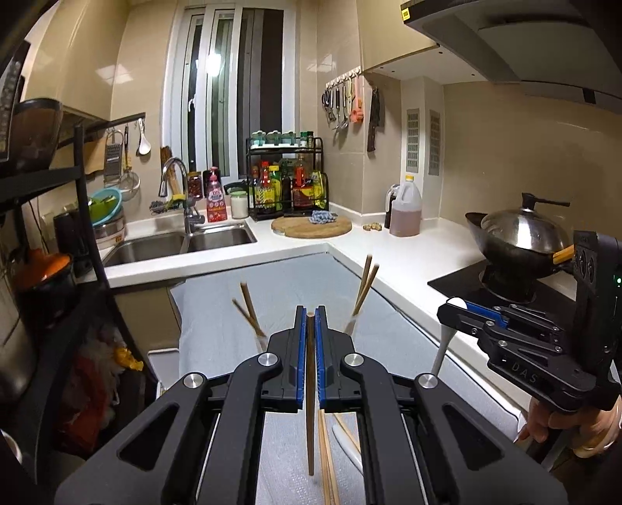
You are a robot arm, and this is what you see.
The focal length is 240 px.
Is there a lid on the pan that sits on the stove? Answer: Yes, there is.
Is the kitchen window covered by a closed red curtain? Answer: No, it isn't.
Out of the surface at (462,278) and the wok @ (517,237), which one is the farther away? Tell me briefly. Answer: Looks like the surface at (462,278).
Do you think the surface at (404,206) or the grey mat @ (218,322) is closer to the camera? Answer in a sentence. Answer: Pretty sure it's the grey mat @ (218,322).
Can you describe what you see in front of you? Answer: I see a kitchen with a white counter partly covered by a grey mat, a black gripper holding a thin stick, several more sticks, a sink under a window, a rack of bottles, and a lidded pan on a black stove at the right.
